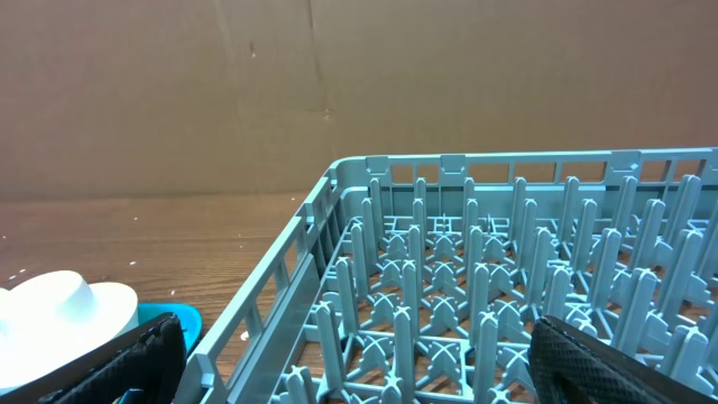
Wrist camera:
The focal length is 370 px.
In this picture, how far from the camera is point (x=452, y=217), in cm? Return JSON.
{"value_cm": 47.1}
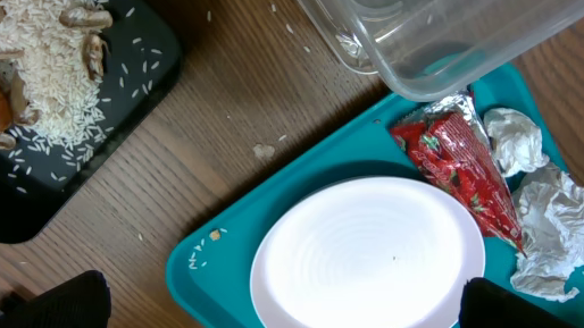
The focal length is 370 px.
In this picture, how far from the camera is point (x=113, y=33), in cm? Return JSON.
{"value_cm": 22.6}
